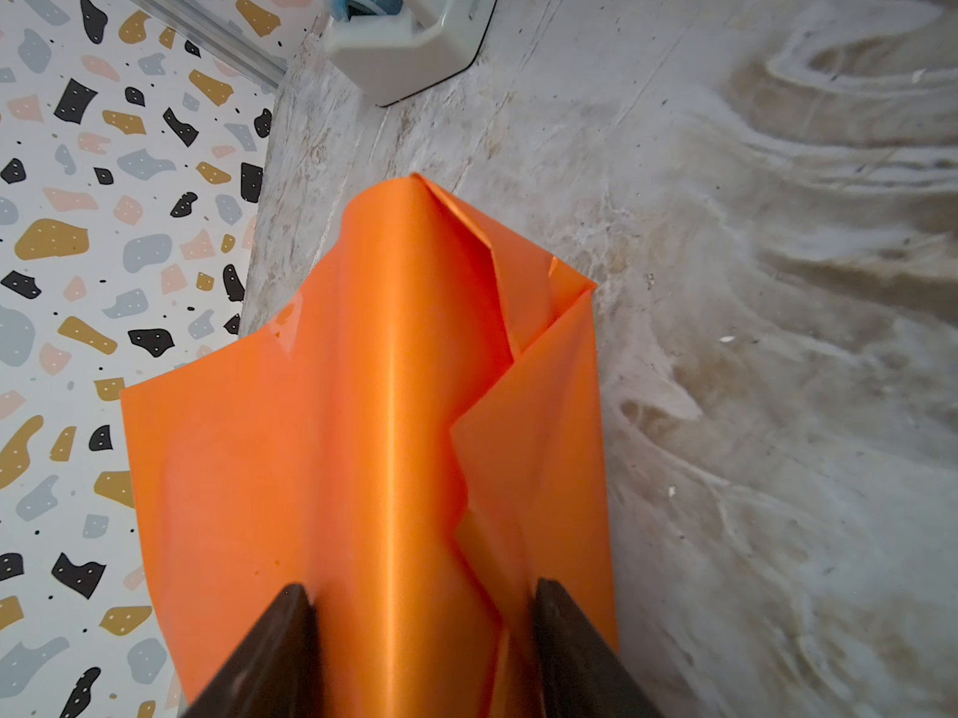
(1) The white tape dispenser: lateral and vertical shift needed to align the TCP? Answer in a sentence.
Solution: To point right at the white tape dispenser, I need to shift 0.013 m to the left and 0.138 m up.
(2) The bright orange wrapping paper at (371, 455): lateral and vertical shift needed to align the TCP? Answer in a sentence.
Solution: To point right at the bright orange wrapping paper, I need to shift 0.010 m to the left and 0.042 m up.
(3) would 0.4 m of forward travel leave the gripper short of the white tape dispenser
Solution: No.
